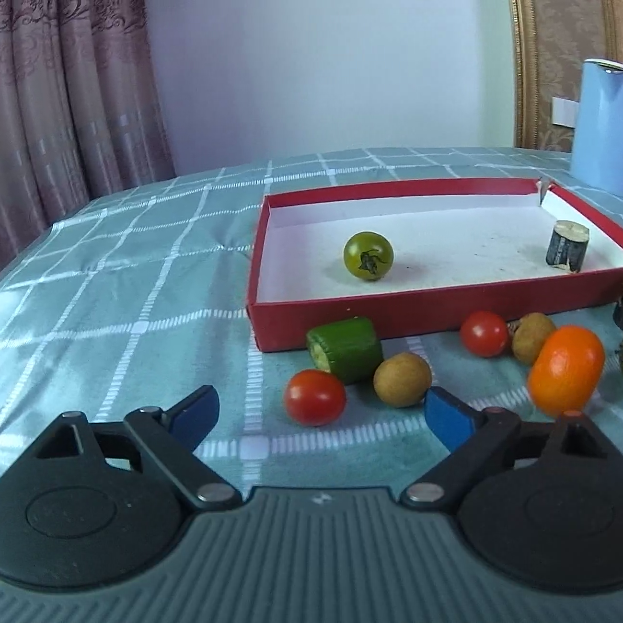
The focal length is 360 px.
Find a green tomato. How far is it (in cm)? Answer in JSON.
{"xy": [369, 256], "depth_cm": 23.5}
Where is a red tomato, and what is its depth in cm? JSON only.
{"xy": [313, 397], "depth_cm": 15.0}
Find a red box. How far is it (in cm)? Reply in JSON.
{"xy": [470, 243], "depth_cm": 28.6}
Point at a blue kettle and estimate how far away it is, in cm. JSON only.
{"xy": [598, 163], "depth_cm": 42.3}
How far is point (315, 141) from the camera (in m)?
1.111
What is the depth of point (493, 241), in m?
0.289
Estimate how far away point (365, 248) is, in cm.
23.5
